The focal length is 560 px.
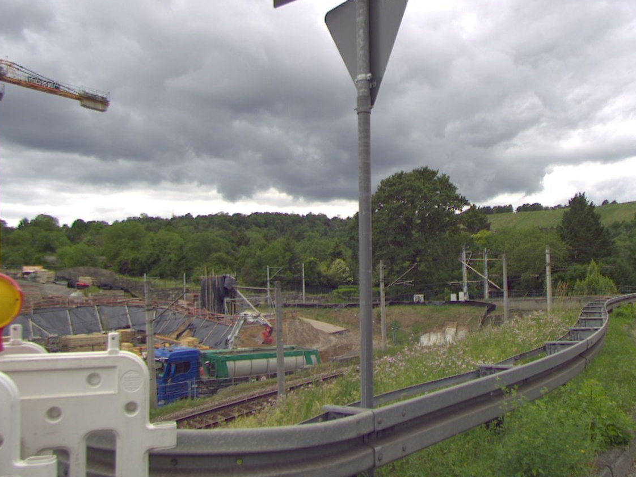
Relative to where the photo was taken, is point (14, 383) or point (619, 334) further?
point (14, 383)

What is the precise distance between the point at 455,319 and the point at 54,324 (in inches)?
1864

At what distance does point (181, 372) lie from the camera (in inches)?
1212

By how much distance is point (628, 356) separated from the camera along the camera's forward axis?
776cm

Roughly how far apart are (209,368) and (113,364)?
15.9m

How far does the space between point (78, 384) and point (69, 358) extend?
50.2ft

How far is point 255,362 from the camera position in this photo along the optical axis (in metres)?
34.2

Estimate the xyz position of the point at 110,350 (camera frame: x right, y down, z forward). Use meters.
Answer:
(-20.54, 10.76, 56.61)

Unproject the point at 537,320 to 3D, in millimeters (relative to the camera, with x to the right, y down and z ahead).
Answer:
(4399, 1568, 11031)

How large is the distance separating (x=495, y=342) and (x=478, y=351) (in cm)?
66

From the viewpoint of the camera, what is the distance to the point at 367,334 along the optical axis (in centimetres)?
6417

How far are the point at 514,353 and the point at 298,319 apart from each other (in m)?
56.3

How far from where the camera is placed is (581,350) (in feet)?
18.0

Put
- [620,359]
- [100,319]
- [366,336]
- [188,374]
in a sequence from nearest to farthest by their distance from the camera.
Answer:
[620,359] < [188,374] < [366,336] < [100,319]

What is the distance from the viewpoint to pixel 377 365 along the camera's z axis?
33.4 metres

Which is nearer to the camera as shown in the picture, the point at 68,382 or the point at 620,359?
the point at 620,359

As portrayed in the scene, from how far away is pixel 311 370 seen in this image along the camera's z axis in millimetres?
32551

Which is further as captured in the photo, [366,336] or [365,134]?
[366,336]

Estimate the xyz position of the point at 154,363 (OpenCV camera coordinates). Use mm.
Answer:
(-7563, 5600, 26254)

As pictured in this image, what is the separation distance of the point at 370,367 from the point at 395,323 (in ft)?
102

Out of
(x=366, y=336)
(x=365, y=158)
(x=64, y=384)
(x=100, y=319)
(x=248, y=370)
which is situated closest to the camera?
(x=365, y=158)

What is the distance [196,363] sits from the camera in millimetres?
31420

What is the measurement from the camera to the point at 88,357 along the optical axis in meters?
47.6
